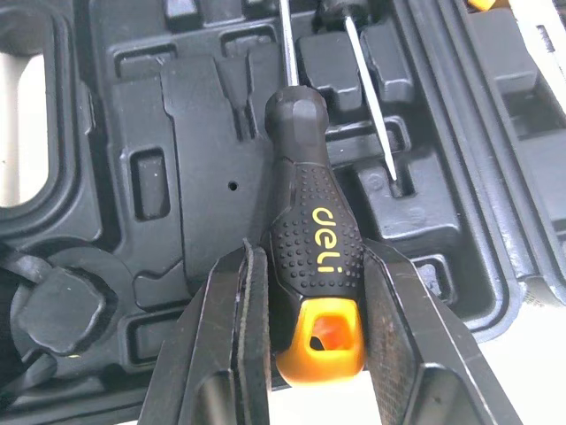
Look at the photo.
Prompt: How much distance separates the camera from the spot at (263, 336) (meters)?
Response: 0.06 m.

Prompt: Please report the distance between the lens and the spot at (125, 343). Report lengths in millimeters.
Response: 119 mm.

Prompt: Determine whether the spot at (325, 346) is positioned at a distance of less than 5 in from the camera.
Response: Yes.

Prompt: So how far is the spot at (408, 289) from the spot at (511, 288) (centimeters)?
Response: 7 cm.

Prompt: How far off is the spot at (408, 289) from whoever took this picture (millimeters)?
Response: 69 mm.

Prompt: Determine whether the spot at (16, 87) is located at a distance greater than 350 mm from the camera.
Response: No.

